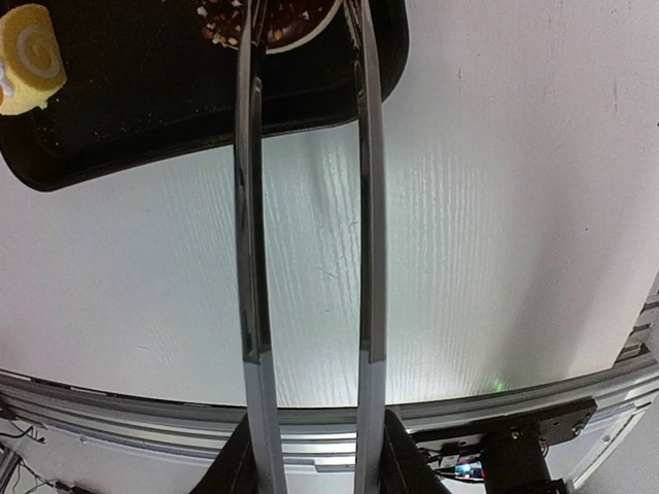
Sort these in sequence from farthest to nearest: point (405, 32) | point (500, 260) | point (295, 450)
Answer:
point (295, 450) > point (500, 260) > point (405, 32)

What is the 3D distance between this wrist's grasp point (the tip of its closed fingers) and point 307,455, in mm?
269

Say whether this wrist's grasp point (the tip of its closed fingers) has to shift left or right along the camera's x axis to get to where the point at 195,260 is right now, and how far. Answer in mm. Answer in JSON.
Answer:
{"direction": "left", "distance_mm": 80}

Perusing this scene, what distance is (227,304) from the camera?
9.12 inches

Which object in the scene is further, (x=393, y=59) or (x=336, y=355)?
(x=336, y=355)

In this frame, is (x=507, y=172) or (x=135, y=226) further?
(x=135, y=226)

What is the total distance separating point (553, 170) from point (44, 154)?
0.311 metres

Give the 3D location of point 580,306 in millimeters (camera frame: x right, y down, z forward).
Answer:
(197, 45, 219)

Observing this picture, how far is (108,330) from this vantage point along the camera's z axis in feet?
0.848

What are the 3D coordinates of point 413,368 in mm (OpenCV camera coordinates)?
(70, 93, 256)

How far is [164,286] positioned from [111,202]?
0.068m

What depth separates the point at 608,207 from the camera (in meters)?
0.178

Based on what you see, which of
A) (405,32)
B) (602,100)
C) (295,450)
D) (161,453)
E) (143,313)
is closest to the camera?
(405,32)

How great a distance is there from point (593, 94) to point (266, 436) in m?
0.221

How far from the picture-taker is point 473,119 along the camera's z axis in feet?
0.531

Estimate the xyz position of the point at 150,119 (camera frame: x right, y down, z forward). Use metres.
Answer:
(-0.093, -0.069, 0.169)

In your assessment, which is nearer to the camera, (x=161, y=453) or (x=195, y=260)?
(x=195, y=260)

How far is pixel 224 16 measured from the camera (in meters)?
0.128

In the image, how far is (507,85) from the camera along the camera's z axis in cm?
15.1

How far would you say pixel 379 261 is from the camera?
0.074 m

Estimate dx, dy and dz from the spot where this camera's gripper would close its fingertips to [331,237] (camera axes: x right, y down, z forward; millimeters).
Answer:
(6, -58, 108)

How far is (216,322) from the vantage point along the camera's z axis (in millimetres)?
242

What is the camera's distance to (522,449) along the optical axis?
0.802 feet

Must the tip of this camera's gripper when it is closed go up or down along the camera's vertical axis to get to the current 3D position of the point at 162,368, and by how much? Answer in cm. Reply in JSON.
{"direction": "down", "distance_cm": 5.4}

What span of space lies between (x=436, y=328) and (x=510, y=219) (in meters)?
0.091

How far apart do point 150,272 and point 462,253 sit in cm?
20.3

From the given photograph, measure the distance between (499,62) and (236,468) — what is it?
0.194 m
